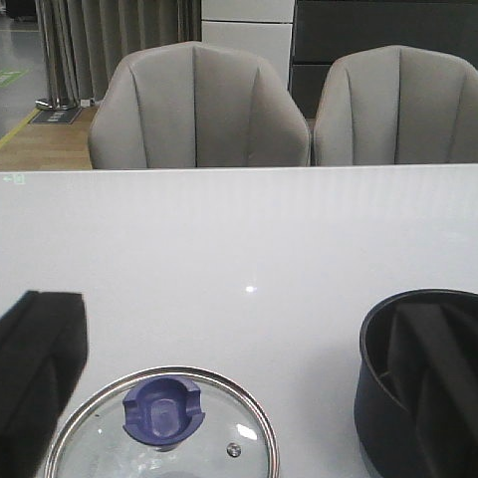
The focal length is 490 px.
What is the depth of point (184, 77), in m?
1.128
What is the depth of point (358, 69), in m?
1.173
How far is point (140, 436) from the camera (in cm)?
32.5
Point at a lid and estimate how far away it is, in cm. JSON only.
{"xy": [171, 422], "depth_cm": 34.7}
